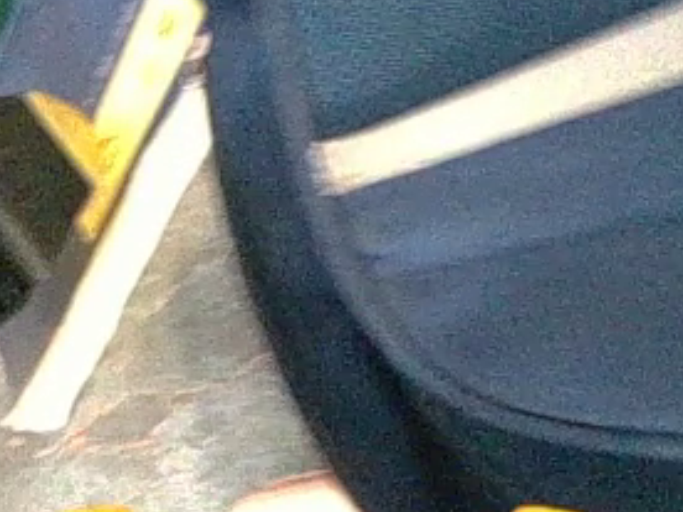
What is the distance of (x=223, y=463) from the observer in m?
0.305

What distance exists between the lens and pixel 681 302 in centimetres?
14.6

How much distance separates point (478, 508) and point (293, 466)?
0.109 m

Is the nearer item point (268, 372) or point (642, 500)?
point (642, 500)

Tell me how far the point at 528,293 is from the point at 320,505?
0.101 metres

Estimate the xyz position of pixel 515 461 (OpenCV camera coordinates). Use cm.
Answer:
(3.0, 3.6, 17.3)

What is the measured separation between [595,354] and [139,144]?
0.710 feet

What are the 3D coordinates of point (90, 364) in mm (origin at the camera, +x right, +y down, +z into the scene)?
(-92, 39, 354)

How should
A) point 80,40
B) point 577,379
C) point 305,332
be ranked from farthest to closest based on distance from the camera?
point 80,40
point 305,332
point 577,379

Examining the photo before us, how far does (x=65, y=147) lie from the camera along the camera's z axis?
295mm

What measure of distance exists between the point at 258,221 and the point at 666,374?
0.337 feet

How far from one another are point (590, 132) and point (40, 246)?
0.177 meters

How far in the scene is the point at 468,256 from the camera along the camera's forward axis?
16.9cm

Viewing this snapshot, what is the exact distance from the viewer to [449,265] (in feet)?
0.562

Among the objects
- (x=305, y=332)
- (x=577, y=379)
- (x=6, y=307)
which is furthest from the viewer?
(x=6, y=307)

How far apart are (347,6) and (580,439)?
88 millimetres

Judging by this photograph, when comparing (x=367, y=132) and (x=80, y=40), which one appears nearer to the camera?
(x=367, y=132)

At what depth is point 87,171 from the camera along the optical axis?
29.9 cm

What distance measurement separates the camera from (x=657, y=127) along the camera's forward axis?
0.478ft

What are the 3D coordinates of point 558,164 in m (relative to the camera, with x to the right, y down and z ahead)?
(0.035, -0.015, 0.157)

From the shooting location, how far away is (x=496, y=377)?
0.166m

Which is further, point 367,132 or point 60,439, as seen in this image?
point 60,439

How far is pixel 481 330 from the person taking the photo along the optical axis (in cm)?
16.8
